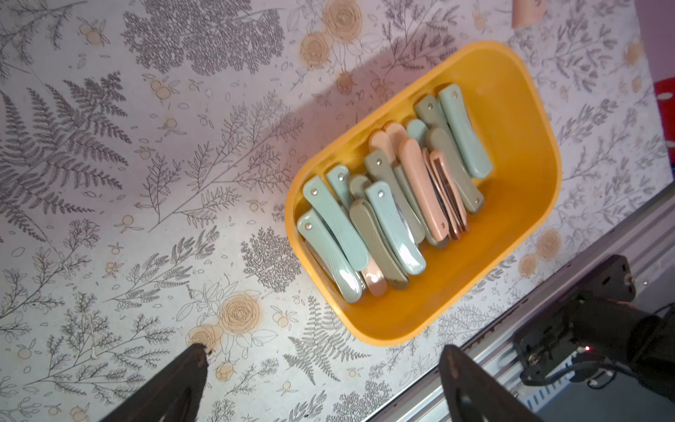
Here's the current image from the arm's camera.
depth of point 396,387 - 28 cm
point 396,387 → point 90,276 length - 33 cm
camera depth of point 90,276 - 21 cm
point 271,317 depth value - 24 cm
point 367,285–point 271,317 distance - 10 cm
